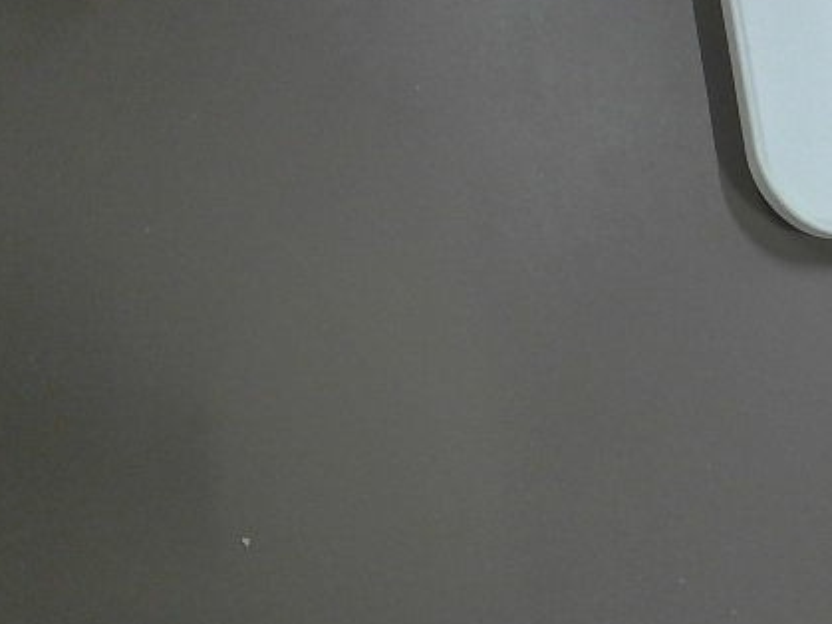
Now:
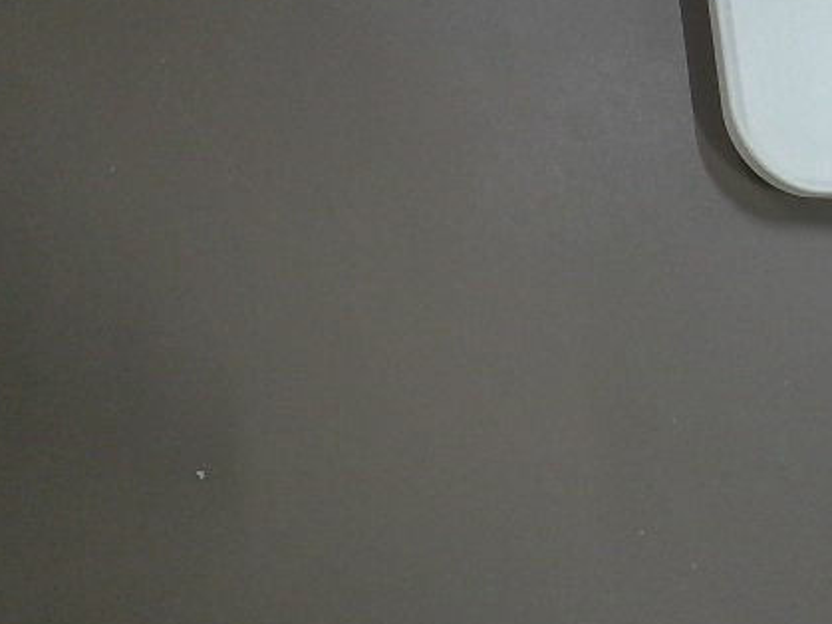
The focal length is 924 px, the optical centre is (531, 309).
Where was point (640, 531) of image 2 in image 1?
[680, 581]
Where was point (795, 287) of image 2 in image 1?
[819, 328]
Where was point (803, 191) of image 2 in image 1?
[823, 233]
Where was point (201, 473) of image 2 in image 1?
[245, 541]
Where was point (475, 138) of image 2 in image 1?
[505, 186]
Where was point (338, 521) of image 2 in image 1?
[384, 584]
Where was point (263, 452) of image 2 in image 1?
[306, 516]
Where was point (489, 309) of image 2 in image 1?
[525, 360]
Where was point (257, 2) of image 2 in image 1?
[284, 53]
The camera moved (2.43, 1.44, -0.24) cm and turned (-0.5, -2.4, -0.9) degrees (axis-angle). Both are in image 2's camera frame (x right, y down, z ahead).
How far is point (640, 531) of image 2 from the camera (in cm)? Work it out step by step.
Match in image 1: (680, 581)
Lens distortion: small
Without the rotation = (680, 581) rotated by (0.5, 2.4, 0.9) degrees = (715, 577)
Shift in x = 715 - 640 = 75 px
Pixels from centre = 715 - 531 = 184 px
Depth = (focal length * move right - pixels from centre * move ahead) / shift = (924 * 2.43 - 184 * (-0.24)) / 75 = (2245.32 - (-44.16)) / 75 = 2289.48 / 75 = 30.5 cm
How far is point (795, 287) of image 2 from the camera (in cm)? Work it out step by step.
Match in image 1: (819, 328)
Lens distortion: small
Without the rotation = (819, 328) rotated by (0.5, 2.4, 0.9) degrees = (862, 325)
Shift in x = 862 - 795 = 67 px
Pixels from centre = 862 - 531 = 331 px
Depth = (focal length * move right - pixels from centre * move ahead) / shift = (924 * 2.43 - 331 * (-0.24)) / 67 = (2245.32 - (-79.44)) / 67 = 2324.76 / 67 = 34.7 cm
